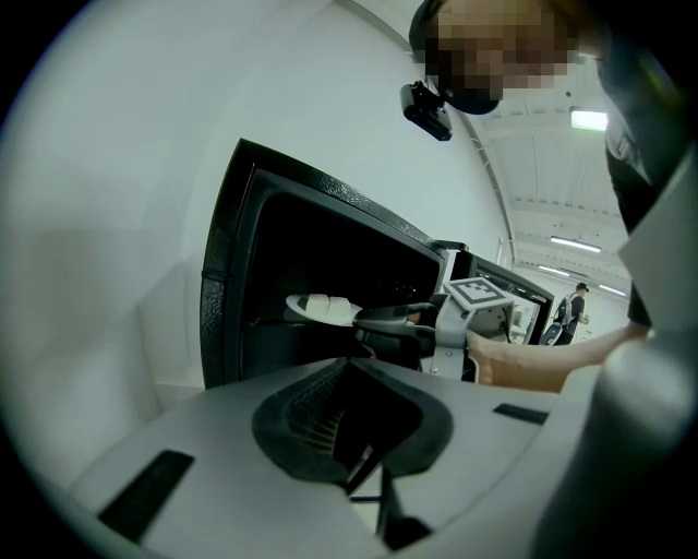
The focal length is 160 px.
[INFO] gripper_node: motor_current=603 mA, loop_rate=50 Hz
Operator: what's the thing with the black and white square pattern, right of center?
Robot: a fiducial marker tag
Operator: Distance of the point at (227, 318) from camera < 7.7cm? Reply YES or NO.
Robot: NO
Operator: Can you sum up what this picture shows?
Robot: A fisheye wrist-camera view of a person using a hand-held gripper to hold a white object at an open black box-like compartment, with another person in the background of a white room.
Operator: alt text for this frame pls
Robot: Gripper holding white item by black box
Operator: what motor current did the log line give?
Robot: The log gives a motor current of 603 mA.
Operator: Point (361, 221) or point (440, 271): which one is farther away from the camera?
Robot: point (440, 271)
